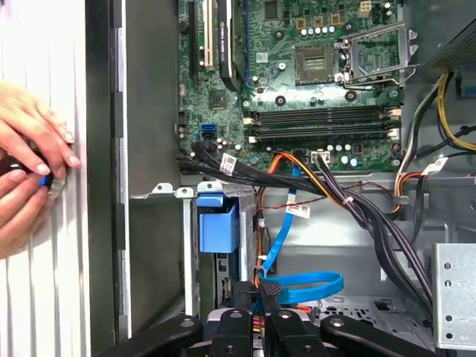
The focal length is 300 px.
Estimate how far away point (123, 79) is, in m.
0.20
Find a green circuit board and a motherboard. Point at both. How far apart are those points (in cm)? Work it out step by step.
Green circuit board: at (278, 40), depth ≈ 33.2 cm
Motherboard: at (278, 76), depth ≈ 33.3 cm
Gap in the image plane ≈ 4.1 cm
Depth gap = 33.3 - 33.2 = 0.1 cm
Straight-line distance = √(gap in the image plane² + depth gap²) = √(4.1² + 0.1²) = 4.1 cm
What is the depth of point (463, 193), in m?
0.20
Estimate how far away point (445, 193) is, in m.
0.22
